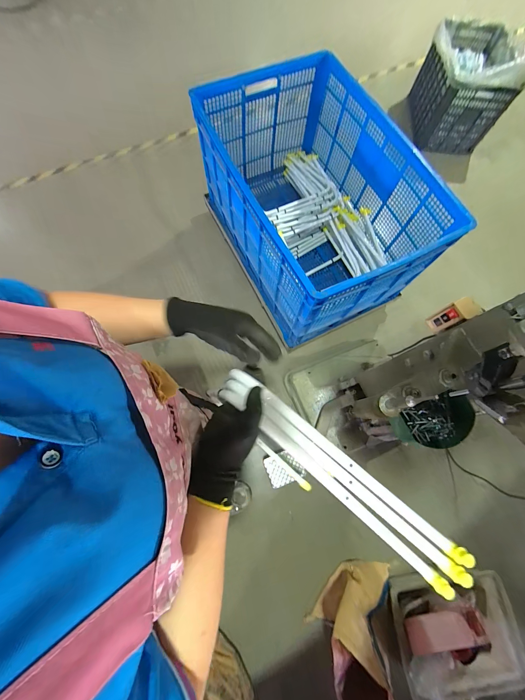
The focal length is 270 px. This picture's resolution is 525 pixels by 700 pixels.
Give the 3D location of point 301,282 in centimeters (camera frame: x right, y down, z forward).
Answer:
(13.2, -22.7, 89.8)

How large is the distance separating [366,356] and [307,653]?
135.6 cm

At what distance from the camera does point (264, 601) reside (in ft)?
3.923

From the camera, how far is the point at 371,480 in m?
0.382

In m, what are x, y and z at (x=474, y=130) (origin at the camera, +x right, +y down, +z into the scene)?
(1.334, -1.382, 1.684)

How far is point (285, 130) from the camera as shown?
1383mm

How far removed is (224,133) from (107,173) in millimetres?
1034

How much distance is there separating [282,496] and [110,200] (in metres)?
2.273

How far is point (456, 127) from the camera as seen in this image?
166.7 centimetres

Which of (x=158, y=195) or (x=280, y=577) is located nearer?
(x=280, y=577)

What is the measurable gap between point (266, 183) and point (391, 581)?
2.161 meters

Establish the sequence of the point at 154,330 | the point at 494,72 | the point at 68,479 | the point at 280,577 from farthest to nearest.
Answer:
the point at 494,72 > the point at 280,577 > the point at 154,330 > the point at 68,479

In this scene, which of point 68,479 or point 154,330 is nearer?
point 68,479

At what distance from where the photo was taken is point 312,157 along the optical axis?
4.903 ft

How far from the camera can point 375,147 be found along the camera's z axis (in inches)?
45.48

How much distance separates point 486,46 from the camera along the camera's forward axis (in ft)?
5.328

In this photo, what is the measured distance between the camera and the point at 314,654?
1.171m

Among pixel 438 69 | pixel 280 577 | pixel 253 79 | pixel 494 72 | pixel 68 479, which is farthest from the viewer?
pixel 438 69

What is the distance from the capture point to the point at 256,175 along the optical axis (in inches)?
61.57

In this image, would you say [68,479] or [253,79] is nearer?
[68,479]

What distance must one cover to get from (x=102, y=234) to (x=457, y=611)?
3.045 meters

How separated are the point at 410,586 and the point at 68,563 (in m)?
1.489

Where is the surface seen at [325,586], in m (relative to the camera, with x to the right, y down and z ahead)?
(0.273, 1.033, 1.169)
